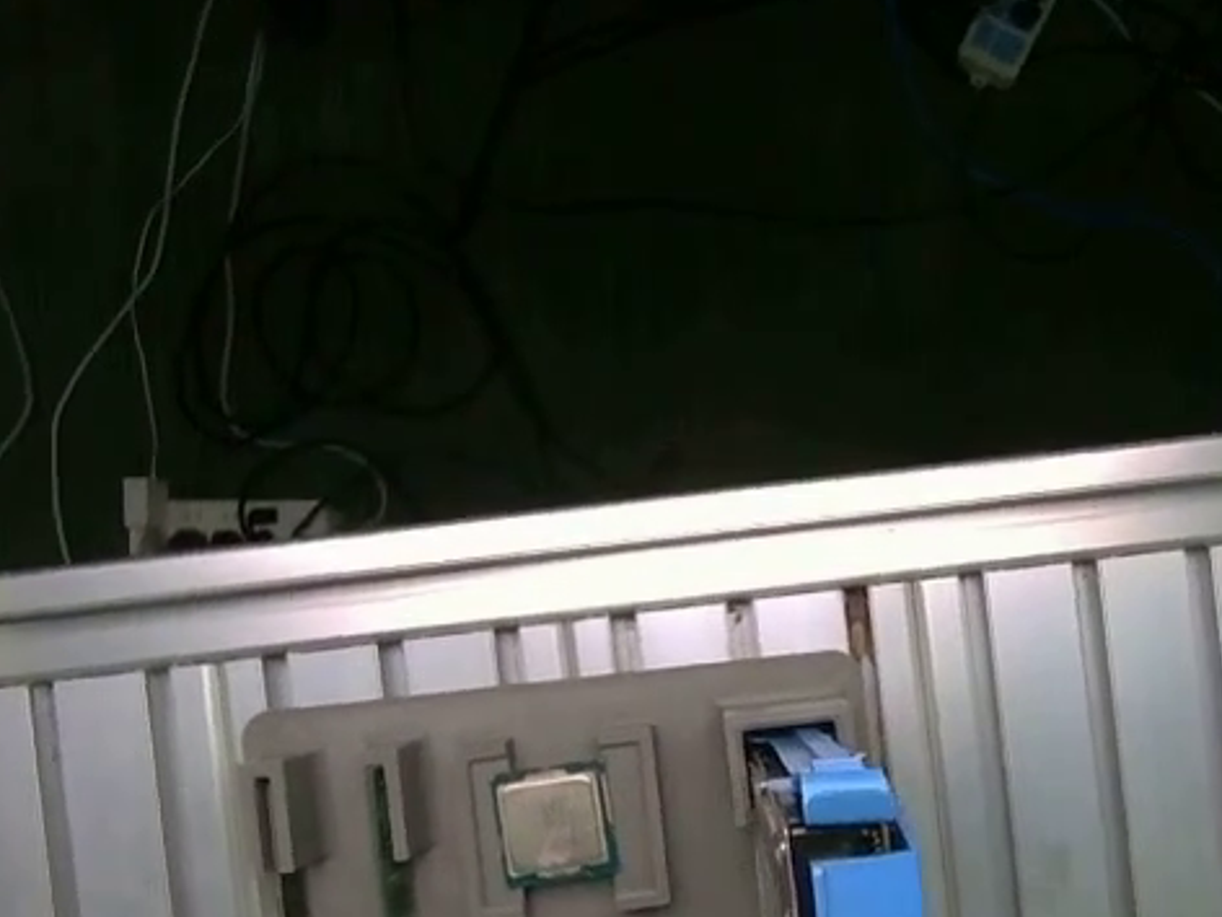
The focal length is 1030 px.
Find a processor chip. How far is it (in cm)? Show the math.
Position in the image: (552, 809)
Opposite edges: (547, 769), (562, 880)
Span in pixels = sqrt((562 - 547)**2 + (880 - 769)**2) = 112 px
Physical span ~ 3.6 cm
Distance = focal length * physical span / span in pixels = 1030 * 3.6 / 112 = 33.1 cm
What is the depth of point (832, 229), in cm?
118.7
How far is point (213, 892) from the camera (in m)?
0.35
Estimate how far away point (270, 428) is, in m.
1.19
